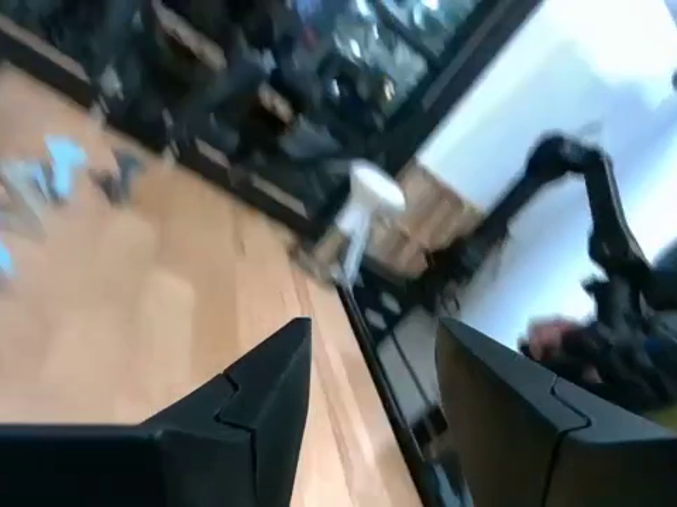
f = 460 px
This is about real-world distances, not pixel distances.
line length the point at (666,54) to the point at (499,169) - 1.79 m
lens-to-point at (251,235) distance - 0.66 m
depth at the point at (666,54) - 1.75 m
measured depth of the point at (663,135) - 1.87 m
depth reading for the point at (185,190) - 0.63 m
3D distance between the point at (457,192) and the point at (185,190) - 3.24 m
